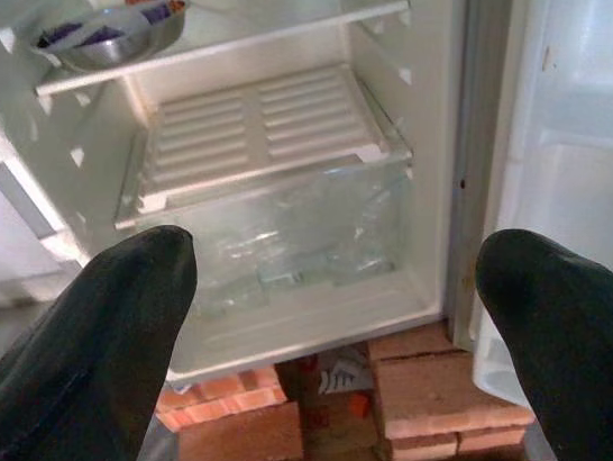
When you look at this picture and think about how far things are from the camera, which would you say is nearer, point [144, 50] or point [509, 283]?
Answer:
Point [509, 283] is in front.
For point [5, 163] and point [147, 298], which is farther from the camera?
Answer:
Point [5, 163], I'd say.
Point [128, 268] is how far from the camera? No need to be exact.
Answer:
I'd say 7 cm.
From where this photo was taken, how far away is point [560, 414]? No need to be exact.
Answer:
I'd say 7 cm.
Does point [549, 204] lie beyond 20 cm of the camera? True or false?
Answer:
true
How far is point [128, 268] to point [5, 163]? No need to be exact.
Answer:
Just about 40 cm.
